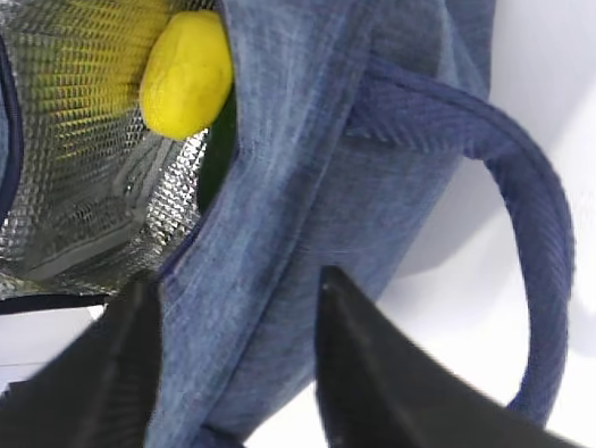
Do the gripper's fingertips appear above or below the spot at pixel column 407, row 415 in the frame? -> above
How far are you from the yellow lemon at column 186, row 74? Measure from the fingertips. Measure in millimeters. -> 184 mm
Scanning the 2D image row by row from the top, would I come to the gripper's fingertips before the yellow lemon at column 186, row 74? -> no
